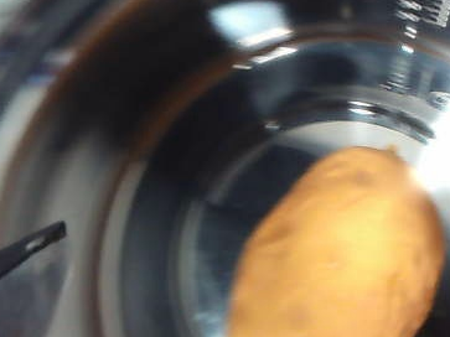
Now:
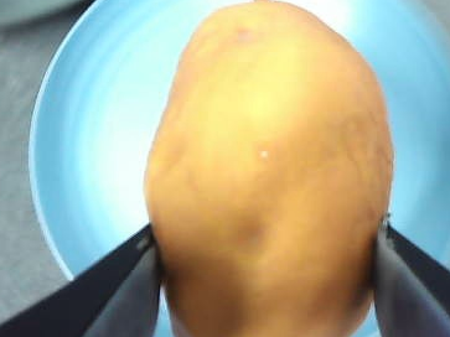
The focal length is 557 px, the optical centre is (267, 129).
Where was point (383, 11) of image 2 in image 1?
out of view
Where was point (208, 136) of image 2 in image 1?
moved
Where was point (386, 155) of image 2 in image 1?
moved
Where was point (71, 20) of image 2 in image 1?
out of view
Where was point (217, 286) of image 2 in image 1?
moved
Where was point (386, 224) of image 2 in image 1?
on the gripper
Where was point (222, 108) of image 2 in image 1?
moved
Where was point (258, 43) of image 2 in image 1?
moved
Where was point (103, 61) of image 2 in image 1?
out of view
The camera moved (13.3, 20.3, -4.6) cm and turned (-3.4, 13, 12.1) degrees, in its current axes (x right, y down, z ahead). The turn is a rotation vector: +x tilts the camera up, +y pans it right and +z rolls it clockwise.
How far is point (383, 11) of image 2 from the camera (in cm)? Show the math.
In image 1: out of view, so can't triangulate
Estimated depth ≈ 27.6 cm
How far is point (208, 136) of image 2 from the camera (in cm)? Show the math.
In image 1: it moved, so can't triangulate
Estimated depth ≈ 10.7 cm
